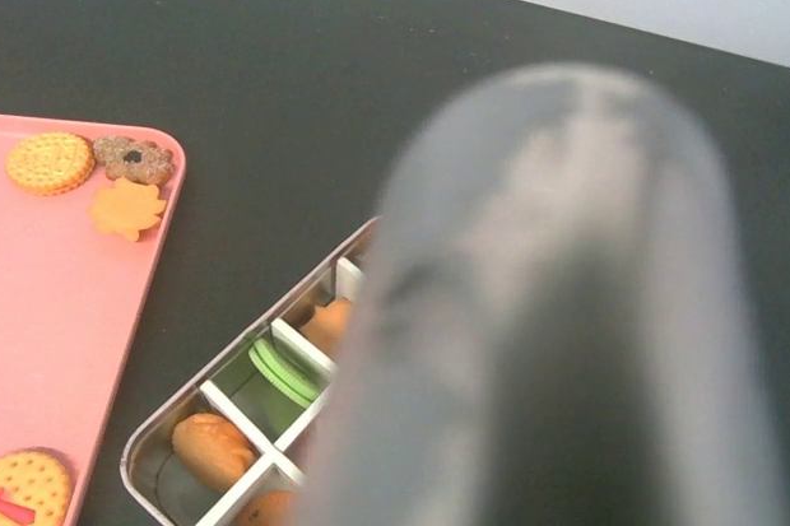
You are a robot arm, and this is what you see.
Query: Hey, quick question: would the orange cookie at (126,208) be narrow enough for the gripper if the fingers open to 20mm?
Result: No
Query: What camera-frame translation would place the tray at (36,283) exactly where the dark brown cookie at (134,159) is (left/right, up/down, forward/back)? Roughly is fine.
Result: 27mm right, 75mm up, 49mm forward
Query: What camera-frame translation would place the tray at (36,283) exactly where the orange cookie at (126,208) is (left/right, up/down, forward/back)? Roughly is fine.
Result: 38mm right, 43mm up, 23mm forward
